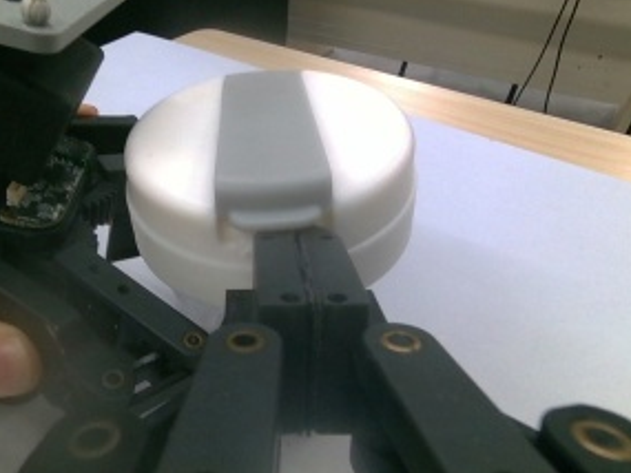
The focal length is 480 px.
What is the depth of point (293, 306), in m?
0.074
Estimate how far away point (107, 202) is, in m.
0.157
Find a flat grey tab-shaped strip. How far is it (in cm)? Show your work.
Location: (271, 144)
Opposite edges: (218, 150), (324, 150)
Span in the image = 324 − 218 = 106 px
Real span ≈ 2.2 cm
Distance from the camera = focal length × real span ÷ span in the image = 480 × 2.2 ÷ 106 = 10.0 cm
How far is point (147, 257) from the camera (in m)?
0.124
